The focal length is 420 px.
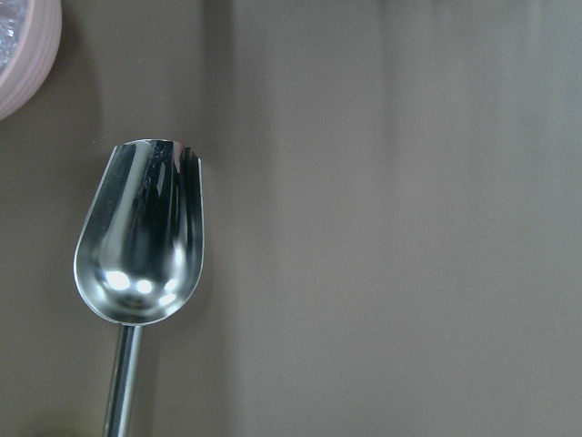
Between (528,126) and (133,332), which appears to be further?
(528,126)

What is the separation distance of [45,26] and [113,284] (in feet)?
0.607

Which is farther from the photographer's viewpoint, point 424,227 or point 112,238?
point 424,227

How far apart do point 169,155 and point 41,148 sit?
0.366 feet

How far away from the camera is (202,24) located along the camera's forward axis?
0.346m

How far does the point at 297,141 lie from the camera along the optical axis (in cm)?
35.3

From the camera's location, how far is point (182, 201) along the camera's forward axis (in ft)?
1.109

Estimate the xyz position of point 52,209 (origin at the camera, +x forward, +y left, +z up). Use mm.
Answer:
(356, 203, 6)

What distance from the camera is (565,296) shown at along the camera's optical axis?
36.3 centimetres

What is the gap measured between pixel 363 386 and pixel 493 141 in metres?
0.237

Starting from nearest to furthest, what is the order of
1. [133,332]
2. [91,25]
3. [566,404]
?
[133,332] < [91,25] < [566,404]

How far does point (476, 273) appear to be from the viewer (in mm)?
361

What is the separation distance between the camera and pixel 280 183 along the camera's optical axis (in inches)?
13.99

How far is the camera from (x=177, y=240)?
13.09 inches

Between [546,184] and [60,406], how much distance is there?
46.1cm

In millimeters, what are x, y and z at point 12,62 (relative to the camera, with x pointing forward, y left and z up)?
(257, 172, 95)

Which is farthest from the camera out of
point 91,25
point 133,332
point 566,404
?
point 566,404

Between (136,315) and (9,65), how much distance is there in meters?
0.187

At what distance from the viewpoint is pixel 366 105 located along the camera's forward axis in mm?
351

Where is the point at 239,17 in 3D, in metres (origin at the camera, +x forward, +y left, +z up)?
(0.346, 0.043, 0.164)

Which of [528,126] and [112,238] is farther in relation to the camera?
[528,126]

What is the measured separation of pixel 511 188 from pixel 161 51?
0.315 meters

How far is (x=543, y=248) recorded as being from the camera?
36.0cm
